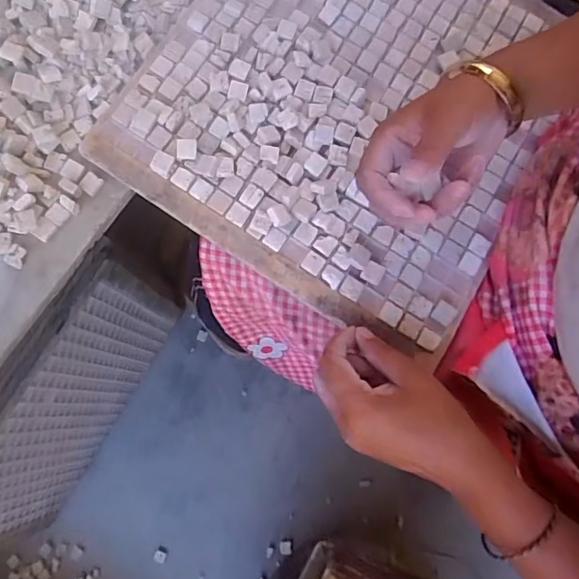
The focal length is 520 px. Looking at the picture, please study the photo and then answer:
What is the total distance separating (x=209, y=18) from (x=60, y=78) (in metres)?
0.132

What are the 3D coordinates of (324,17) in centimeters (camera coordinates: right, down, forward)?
(3.0, -23.5, 42.6)

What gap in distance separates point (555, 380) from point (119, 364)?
546 millimetres

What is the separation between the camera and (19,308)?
37.8 centimetres

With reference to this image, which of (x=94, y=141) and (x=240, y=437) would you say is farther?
(x=240, y=437)

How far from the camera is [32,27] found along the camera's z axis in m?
0.369

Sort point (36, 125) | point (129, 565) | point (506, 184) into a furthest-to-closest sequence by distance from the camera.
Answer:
1. point (129, 565)
2. point (506, 184)
3. point (36, 125)

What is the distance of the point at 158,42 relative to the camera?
40.4cm

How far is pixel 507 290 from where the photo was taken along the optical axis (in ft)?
1.346

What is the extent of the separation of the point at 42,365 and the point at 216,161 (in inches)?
12.19

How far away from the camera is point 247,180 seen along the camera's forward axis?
15.97 inches

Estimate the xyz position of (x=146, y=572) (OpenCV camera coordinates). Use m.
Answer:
(-0.222, 0.421, 0.853)

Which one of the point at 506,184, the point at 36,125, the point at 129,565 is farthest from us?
the point at 129,565

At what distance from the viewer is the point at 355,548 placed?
859mm

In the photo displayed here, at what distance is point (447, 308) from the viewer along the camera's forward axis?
41.9cm

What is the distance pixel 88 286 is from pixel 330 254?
279mm

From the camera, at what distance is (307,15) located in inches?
16.57

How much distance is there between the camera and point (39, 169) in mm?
387

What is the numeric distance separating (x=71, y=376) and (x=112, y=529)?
0.352 metres

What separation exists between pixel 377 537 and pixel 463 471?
1.888 feet

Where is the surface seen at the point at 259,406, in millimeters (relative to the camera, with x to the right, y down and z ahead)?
(-51, 176, 855)

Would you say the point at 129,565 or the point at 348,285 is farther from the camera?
the point at 129,565

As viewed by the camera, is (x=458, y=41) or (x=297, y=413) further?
(x=297, y=413)
